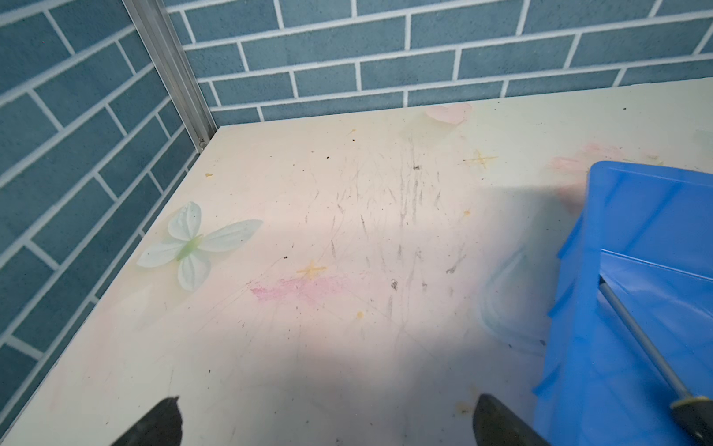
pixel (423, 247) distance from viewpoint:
243 mm.
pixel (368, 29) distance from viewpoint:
370 mm.
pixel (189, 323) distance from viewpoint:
215 mm.
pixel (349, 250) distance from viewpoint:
249 mm.
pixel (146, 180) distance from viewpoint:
355 mm.
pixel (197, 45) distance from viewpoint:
389 mm.
